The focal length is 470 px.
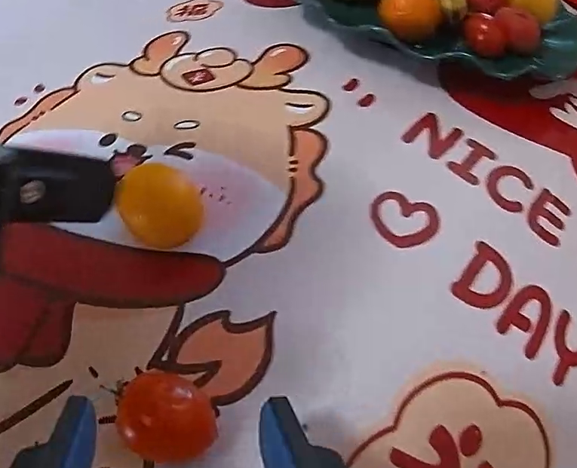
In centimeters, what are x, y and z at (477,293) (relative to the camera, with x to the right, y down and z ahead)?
(7.7, 2.1, 17.5)

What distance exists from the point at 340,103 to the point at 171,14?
0.151 meters

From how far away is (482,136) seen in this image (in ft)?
0.749

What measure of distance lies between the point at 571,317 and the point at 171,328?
167mm

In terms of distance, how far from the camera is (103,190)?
0.398ft

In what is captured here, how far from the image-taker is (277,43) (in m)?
0.270

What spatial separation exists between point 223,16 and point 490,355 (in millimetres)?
262

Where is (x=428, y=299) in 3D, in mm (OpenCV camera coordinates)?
(55, 24, 172)

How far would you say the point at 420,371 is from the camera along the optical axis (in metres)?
0.156

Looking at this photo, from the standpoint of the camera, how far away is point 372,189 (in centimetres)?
20.2

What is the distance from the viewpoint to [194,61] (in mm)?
259

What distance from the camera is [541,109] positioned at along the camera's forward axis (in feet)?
0.813

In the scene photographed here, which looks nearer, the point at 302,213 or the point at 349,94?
the point at 302,213

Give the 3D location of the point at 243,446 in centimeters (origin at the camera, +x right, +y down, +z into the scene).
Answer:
(-1.2, 6.9, 13.9)

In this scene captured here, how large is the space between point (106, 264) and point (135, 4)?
238 millimetres

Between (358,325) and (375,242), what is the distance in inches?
1.50

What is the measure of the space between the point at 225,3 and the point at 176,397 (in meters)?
0.282

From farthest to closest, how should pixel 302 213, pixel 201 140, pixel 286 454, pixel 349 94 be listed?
pixel 349 94
pixel 201 140
pixel 302 213
pixel 286 454

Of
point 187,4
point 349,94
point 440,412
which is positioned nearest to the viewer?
point 440,412

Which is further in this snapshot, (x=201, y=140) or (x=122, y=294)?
(x=201, y=140)

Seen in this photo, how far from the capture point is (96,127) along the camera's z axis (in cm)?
22.5

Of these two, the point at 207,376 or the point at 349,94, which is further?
the point at 349,94

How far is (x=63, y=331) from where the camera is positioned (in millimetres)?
158
